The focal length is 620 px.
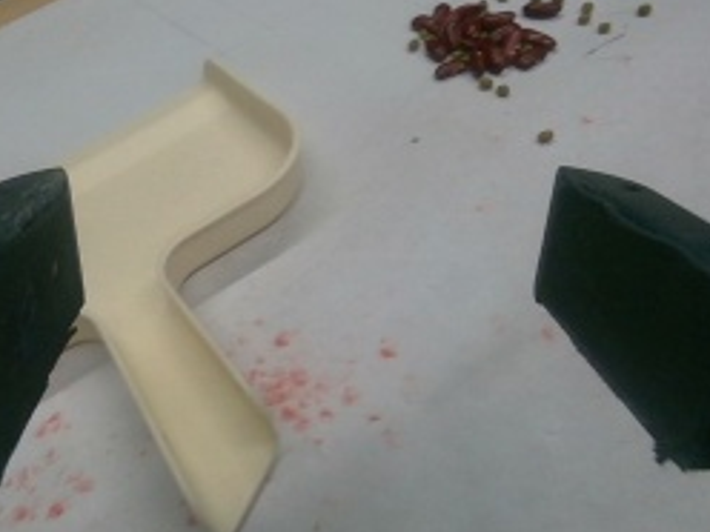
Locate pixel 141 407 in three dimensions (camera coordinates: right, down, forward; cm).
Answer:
(-6.2, 4.2, 17.7)

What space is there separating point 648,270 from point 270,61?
24.7 centimetres

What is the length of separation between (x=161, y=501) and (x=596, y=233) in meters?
0.129

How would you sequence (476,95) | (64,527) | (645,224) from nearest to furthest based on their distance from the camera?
(645,224)
(64,527)
(476,95)

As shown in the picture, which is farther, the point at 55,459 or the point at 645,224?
the point at 55,459

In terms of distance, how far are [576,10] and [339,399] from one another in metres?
0.222

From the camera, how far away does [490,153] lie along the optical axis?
0.783 feet

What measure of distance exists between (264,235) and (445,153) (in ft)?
0.251

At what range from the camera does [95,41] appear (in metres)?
0.331

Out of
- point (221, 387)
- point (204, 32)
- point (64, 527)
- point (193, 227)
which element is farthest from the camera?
point (204, 32)

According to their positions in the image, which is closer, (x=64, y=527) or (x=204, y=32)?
(x=64, y=527)

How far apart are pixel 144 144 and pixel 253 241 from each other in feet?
0.271

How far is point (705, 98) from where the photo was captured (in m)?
0.246

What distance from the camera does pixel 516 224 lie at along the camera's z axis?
0.704 feet

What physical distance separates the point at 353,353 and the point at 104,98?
7.66 inches

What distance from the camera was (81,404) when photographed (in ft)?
0.601

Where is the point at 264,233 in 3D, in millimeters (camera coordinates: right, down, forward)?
(-33, -12, 222)

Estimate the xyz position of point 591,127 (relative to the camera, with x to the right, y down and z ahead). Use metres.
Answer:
(0.087, -0.052, 0.242)

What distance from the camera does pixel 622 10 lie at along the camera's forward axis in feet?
0.955

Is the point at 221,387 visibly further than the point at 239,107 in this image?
No

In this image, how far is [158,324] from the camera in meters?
0.200

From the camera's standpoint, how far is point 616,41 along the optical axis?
0.276 metres

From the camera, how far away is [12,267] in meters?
0.075
